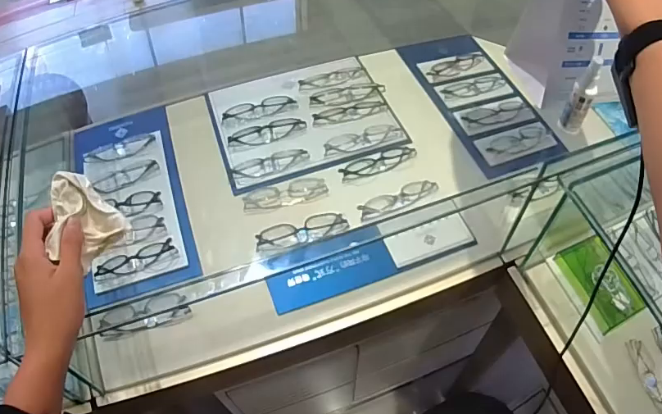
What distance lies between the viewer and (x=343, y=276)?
0.721 metres

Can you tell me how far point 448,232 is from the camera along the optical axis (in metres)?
0.759

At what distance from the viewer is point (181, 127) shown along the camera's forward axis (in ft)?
2.900

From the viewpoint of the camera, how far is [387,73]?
37.96 inches

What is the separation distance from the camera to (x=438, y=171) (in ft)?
2.683

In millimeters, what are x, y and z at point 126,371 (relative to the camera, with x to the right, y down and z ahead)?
(-287, 224, 629)

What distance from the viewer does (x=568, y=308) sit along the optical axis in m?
0.676

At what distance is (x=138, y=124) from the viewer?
889mm

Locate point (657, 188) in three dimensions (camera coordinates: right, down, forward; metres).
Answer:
(0.233, -0.013, 0.307)

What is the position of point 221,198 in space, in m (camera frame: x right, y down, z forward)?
(-0.177, -0.014, 0.798)

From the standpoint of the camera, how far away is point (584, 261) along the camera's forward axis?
72.8 centimetres

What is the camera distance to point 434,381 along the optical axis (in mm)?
1266
